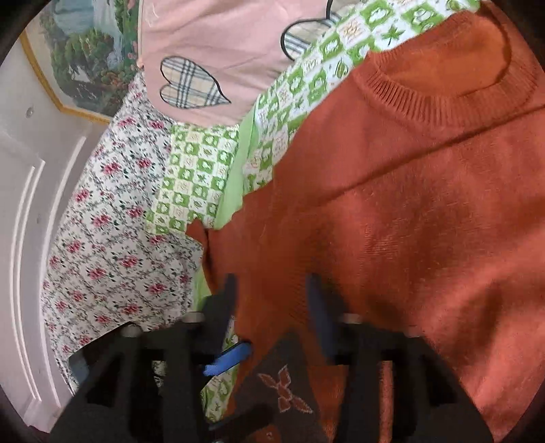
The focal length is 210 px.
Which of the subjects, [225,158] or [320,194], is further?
[225,158]

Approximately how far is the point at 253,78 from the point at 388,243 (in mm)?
403

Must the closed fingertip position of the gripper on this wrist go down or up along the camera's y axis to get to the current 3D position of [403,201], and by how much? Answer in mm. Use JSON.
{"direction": "up", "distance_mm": 50}

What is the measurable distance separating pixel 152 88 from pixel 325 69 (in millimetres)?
484

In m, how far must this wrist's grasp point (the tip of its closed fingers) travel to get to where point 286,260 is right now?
0.058

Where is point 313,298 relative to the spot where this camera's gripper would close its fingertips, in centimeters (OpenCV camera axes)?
(2.0, 0.0, -3.0)

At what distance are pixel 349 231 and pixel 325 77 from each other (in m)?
0.193

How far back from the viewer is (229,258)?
36.4cm

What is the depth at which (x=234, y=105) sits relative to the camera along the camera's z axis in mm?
453

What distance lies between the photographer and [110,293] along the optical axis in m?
0.445

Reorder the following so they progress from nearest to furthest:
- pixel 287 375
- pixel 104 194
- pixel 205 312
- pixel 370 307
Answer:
pixel 205 312
pixel 370 307
pixel 287 375
pixel 104 194

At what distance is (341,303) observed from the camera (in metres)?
0.088

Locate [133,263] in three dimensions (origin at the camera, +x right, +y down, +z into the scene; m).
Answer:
(-0.391, 0.110, 0.501)

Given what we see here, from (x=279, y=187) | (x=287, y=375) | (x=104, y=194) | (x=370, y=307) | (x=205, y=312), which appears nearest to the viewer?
(x=205, y=312)

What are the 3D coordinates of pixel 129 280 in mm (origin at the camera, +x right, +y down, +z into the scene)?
(-399, 157, 484)

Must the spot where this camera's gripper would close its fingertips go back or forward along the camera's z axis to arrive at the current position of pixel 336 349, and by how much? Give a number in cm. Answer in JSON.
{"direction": "back", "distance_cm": 6.5}

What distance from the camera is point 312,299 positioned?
0.322 feet

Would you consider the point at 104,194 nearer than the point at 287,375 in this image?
No

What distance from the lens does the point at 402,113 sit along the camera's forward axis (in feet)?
0.361

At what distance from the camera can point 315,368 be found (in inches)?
4.89

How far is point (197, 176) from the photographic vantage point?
54.7 centimetres

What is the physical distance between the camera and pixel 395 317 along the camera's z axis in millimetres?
90

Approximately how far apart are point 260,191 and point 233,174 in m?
0.252

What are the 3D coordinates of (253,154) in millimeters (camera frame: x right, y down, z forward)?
(-31, -129, 365)

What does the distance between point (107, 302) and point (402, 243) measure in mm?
667

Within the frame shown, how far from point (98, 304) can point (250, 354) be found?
528mm

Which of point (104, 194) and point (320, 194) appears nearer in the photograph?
point (320, 194)
